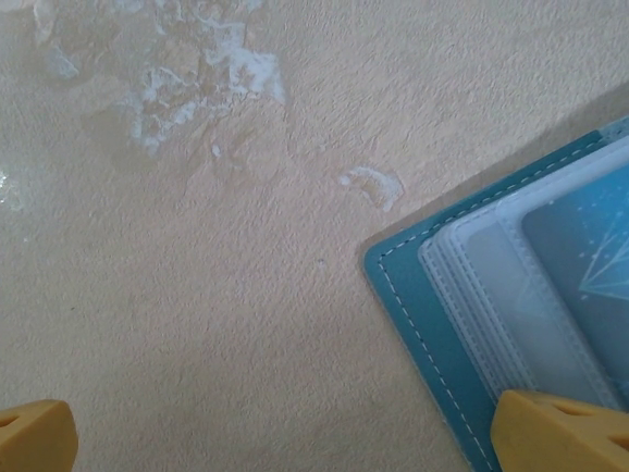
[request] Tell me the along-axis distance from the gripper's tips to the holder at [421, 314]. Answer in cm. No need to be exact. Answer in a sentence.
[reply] The along-axis distance from the fingertips to the holder at [421, 314] works out to 1 cm.
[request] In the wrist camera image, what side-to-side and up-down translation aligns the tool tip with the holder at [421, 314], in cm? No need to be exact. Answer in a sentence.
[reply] To face the holder at [421, 314] head-on, the hand should translate 3 cm right and 2 cm up.
